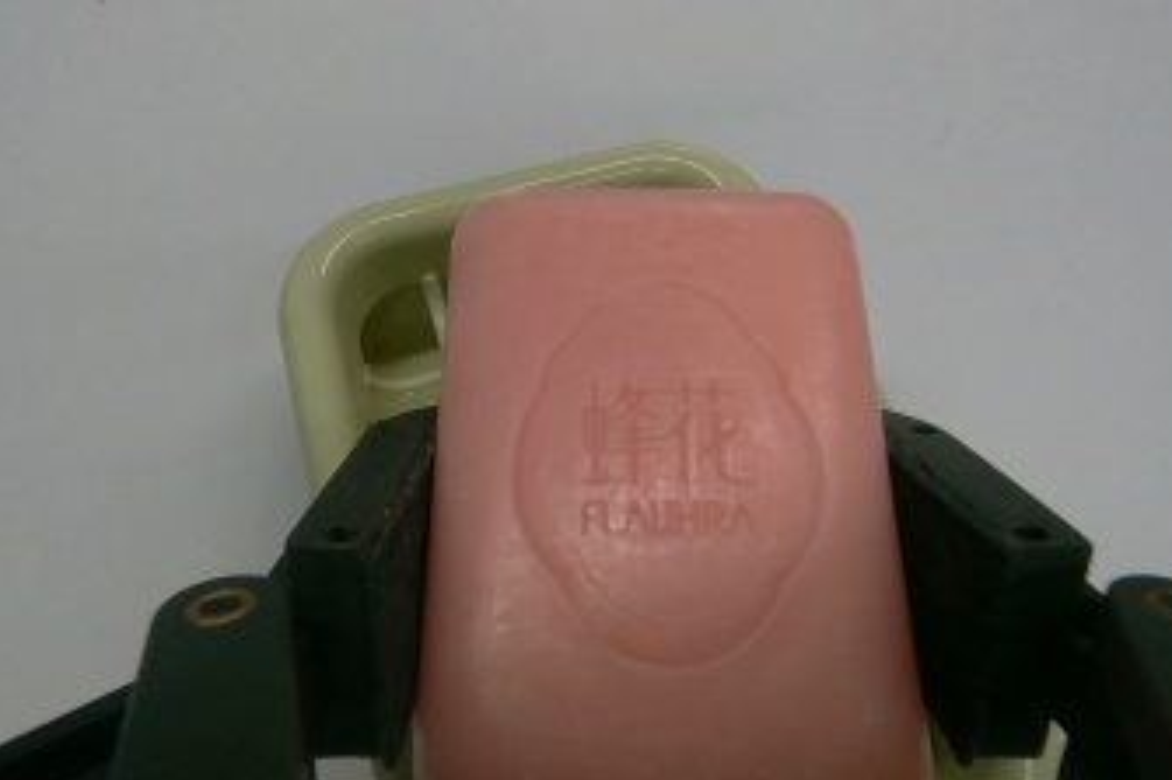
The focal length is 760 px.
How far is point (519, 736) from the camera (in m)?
0.07
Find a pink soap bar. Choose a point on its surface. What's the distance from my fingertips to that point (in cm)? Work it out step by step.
Where the fingertips would meet: at (631, 470), depth ~ 11.4 cm
Pink soap bar: at (673, 694), depth ~ 6.6 cm
Ahead = object depth - fingertip depth = 6.6 - 11.4 = -4.8 cm
Right of the fingertips ~ 0.0 cm
Down from the fingertips ~ 1.7 cm
Total distance = sqrt(ahead**2 + right**2 + down**2) = sqrt((-4.8)**2 + 0.0**2 + 1.7**2) = 5.1 cm
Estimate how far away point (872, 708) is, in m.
0.07
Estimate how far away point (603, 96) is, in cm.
18.3
